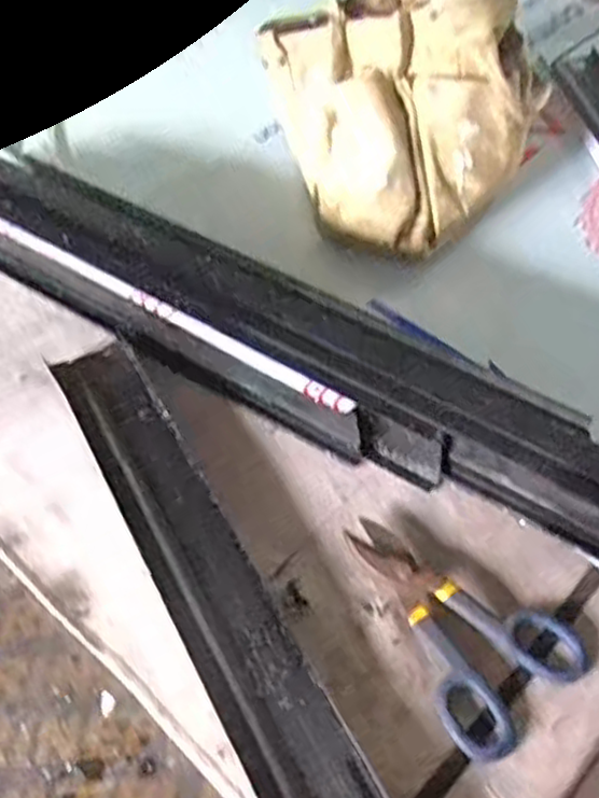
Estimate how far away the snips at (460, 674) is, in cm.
57.4
